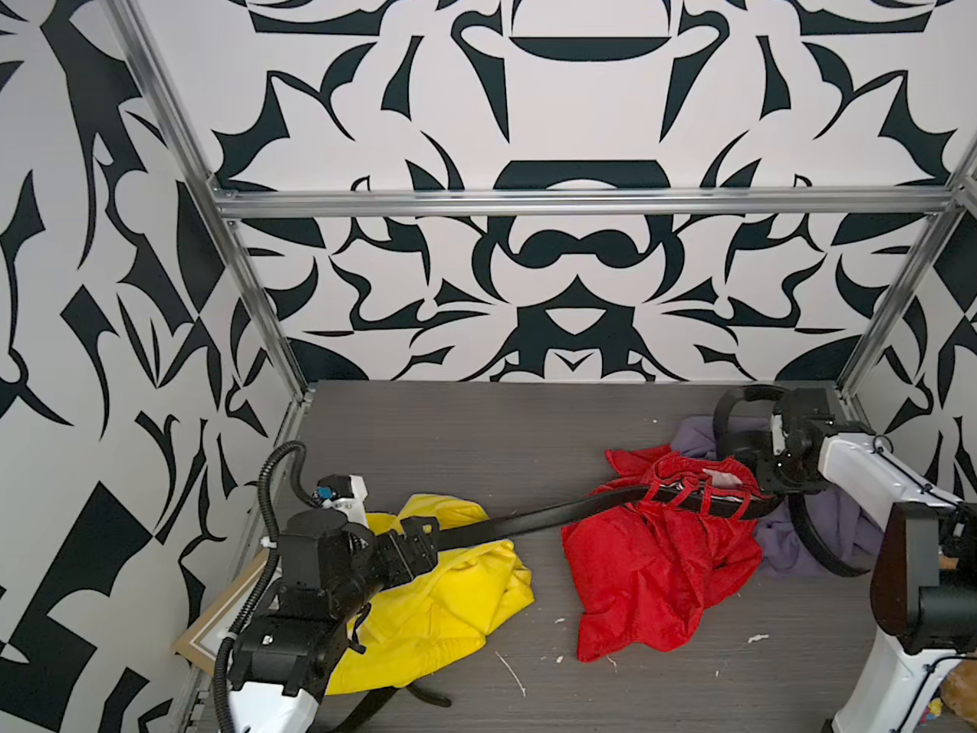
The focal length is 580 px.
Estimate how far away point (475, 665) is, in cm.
86.0
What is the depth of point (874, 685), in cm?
60.6
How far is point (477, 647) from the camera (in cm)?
85.9
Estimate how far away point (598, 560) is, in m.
0.854
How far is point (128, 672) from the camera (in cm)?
77.4
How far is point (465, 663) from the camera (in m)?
0.860
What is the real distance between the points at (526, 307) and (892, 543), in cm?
76.8
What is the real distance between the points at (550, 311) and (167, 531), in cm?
73.6
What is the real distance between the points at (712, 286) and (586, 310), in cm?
24.2
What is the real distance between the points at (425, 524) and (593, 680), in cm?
36.3
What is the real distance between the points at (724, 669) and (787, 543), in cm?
23.2
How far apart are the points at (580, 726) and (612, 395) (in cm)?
67.4
